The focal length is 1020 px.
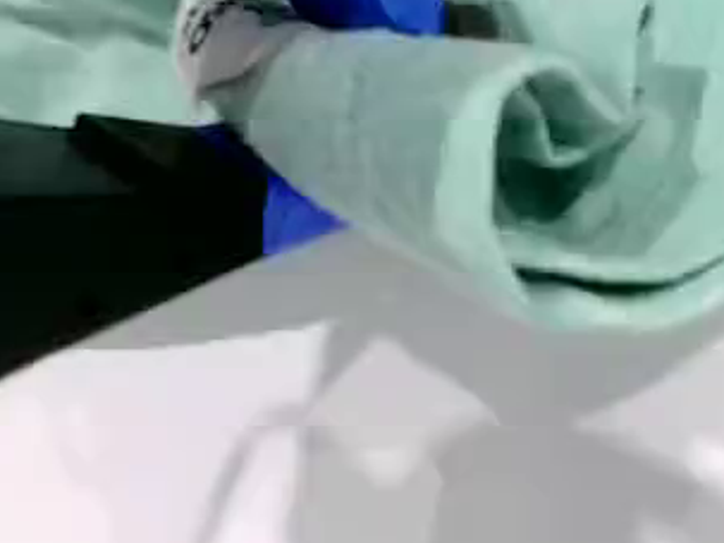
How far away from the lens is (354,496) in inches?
6.12

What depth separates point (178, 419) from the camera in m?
0.18

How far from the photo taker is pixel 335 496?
15.7cm

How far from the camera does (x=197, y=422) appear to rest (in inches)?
6.97

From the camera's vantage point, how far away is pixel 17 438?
0.20 meters

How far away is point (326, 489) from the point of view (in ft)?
0.52

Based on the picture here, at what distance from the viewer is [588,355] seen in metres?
0.13

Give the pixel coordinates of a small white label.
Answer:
(221,27)
